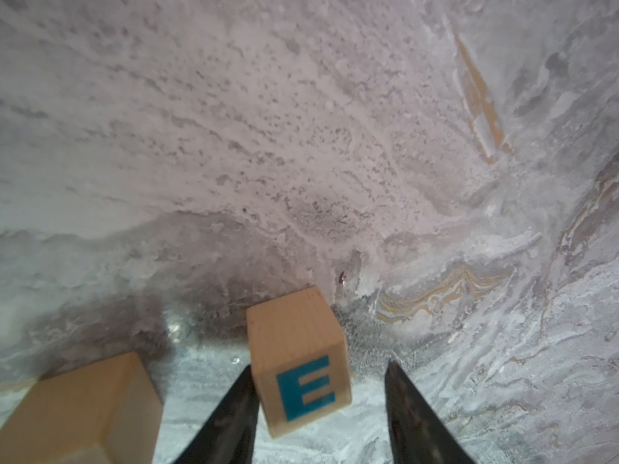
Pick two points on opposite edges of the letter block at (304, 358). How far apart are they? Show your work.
Physical span ~ 2.8 cm
Opposite edges: (252, 375), (346, 345)
Span in the image = sqrt((346 - 252)**2 + (375 - 345)**2) = 99 px
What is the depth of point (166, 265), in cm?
8.5
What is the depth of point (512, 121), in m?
0.114
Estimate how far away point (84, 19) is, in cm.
6.2
